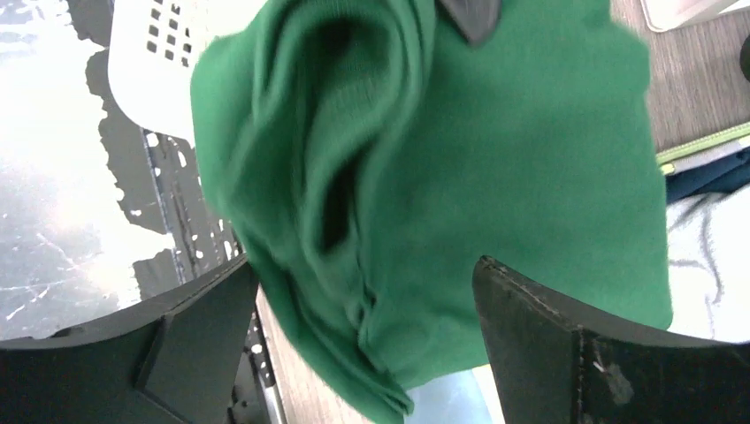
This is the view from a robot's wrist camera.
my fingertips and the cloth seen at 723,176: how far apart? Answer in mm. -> 248mm.
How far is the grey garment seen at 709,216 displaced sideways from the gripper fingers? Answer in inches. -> Right: 8.7in.
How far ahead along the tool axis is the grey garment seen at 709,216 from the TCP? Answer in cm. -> 7.2cm.
